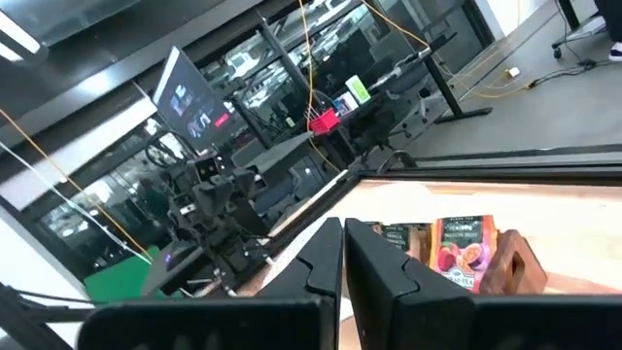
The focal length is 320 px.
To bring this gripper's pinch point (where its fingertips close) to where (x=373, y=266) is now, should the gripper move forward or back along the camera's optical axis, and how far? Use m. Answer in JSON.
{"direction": "back", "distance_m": 0.040}

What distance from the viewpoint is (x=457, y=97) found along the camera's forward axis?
12.737 feet

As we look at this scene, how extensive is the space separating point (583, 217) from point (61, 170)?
4500 millimetres

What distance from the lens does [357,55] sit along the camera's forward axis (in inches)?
164.26

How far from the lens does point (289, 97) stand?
4.08 meters

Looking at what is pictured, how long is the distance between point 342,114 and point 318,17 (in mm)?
2077

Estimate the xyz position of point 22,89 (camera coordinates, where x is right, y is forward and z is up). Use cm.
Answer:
(-316.8, 337.1, 92.9)

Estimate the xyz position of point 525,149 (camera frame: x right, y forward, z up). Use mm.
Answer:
(1429, 2139, 184)

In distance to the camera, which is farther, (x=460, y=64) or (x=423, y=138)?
(x=460, y=64)

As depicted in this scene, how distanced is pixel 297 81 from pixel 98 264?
10.620 ft

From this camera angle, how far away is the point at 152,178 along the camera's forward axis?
384.1 cm

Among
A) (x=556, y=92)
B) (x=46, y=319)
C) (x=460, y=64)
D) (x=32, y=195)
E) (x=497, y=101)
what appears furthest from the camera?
(x=460, y=64)

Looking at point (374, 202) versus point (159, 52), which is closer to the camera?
point (374, 202)

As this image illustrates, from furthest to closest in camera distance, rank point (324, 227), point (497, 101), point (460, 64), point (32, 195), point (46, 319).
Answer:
point (460, 64), point (32, 195), point (497, 101), point (46, 319), point (324, 227)

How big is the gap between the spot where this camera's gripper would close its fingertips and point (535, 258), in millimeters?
250

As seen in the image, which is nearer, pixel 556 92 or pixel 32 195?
pixel 556 92

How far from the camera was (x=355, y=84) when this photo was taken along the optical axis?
270.5 centimetres

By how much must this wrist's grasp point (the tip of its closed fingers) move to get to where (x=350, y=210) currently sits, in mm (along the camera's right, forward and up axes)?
(65, 587, -57)

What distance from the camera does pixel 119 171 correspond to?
12.260ft

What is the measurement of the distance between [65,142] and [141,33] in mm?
1539

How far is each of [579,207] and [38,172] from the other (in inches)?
180.39

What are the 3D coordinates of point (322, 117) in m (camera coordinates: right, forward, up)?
(0.049, 2.636, 0.491)

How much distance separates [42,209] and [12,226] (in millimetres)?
303

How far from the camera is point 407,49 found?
13.905 feet

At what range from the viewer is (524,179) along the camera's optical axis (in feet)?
1.35

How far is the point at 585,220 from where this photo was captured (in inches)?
12.02

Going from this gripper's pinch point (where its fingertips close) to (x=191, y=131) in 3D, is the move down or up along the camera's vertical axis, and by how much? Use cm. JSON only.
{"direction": "up", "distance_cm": 21.7}
